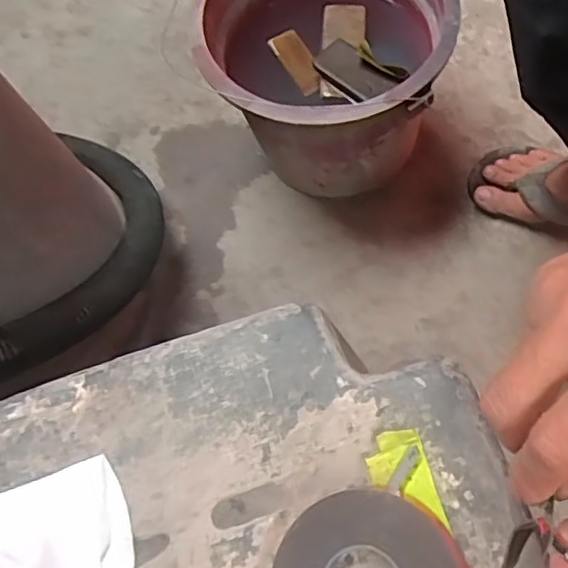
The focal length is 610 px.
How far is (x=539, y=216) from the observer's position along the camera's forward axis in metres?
0.68

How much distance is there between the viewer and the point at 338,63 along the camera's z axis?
25.95 inches

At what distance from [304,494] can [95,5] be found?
2.806 ft

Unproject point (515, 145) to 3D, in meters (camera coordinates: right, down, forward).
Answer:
(0.299, -0.179, 0.746)

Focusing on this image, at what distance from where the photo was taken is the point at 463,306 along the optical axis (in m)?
0.70

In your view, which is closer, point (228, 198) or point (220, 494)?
point (220, 494)

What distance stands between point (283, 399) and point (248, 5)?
548mm

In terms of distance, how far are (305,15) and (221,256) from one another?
0.31m

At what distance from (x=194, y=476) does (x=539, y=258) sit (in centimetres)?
54.1

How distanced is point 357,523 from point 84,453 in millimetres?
135

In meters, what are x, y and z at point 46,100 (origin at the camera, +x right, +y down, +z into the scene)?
(-0.315, -0.250, 0.869)

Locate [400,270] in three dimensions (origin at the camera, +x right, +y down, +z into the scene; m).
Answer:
(0.141, -0.016, 0.723)

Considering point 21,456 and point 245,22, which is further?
point 245,22

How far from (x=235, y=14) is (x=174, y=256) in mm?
294

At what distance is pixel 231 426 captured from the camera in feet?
1.00

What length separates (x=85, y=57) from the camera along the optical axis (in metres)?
0.89

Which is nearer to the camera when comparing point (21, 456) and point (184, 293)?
point (21, 456)

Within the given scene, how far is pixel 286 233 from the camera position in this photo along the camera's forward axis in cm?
76.7

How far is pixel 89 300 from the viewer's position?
1.924 ft

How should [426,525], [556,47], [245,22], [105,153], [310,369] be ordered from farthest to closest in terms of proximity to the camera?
[105,153] → [245,22] → [556,47] → [310,369] → [426,525]

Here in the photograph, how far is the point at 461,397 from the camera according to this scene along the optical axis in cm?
28.8

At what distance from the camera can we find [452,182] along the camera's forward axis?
2.459ft

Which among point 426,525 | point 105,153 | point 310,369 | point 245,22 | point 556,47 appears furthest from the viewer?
point 105,153
